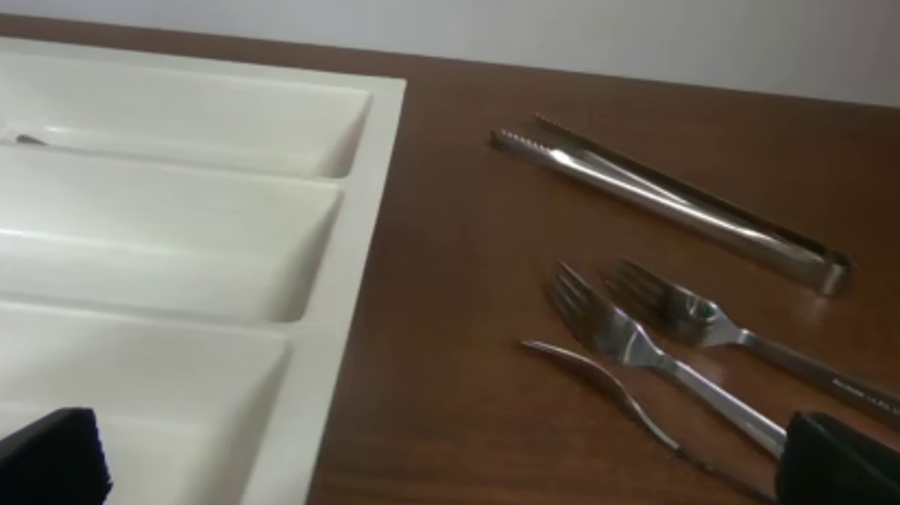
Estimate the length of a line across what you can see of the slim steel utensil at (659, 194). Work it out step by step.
Physical size ~ 20.6 cm
Endpoints: (535, 140), (848, 278)
Size in the image = sqrt((848 - 535)**2 + (278 - 140)**2) = 342 px
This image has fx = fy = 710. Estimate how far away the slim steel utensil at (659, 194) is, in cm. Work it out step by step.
Distance from the camera = focal length * physical size / size in the image = 710 * 20.6 / 342 = 42.8 cm
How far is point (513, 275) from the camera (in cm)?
37.4
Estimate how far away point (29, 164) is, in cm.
34.4
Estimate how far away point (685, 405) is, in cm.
30.6
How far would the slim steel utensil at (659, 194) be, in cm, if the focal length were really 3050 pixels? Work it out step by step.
Distance from the camera = focal length * physical size / size in the image = 3050 * 20.6 / 342 = 183.7 cm
